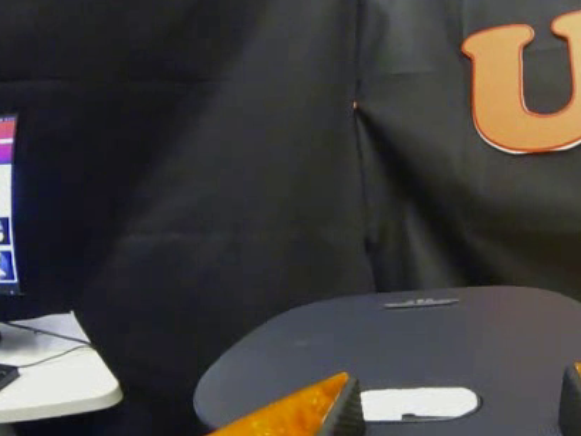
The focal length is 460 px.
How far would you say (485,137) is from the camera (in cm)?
74.0

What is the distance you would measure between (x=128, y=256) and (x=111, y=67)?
0.41 m

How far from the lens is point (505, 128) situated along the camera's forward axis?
709 millimetres

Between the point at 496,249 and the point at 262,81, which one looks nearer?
the point at 496,249

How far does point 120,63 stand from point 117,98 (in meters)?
0.08

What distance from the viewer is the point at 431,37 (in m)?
0.86

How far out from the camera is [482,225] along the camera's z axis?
74.5cm

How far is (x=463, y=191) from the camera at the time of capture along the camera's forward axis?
767 mm

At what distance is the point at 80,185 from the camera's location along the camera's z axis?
83.3 centimetres

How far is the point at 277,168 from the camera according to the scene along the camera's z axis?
3.046 ft

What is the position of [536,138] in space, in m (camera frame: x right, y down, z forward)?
(0.406, -0.153, 0.659)

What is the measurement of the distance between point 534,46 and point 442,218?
1.358ft

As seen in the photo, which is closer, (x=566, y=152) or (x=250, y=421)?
(x=250, y=421)

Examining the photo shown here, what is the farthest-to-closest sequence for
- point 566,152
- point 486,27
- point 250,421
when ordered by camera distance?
point 486,27 > point 566,152 > point 250,421

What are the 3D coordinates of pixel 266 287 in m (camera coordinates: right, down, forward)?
(-0.054, 0.157, 0.909)

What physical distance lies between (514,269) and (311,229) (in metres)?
0.41

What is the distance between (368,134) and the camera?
0.95 meters
